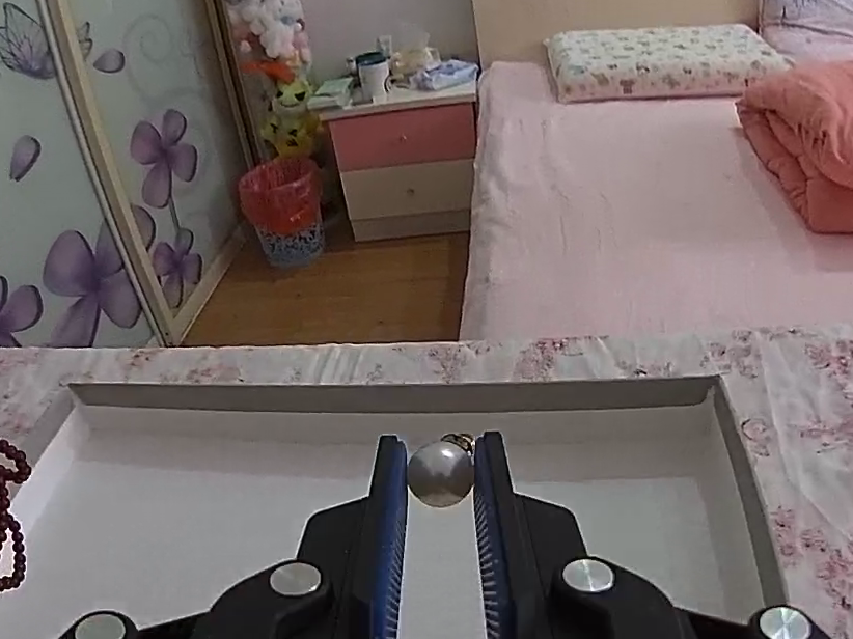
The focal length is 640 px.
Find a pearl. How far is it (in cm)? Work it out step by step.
Position in the image: (439, 470)
Edges: (434, 442), (447, 506)
Apparent size = √((447 − 434)² + (506 − 442)²) = 65 px
Real size ≈ 1.3 cm
Distance = focal length × real size ÷ apparent size = 640 × 1.3 ÷ 65 = 12.8 cm
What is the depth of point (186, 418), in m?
0.30
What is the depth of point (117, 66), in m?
1.50
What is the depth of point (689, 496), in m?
0.24
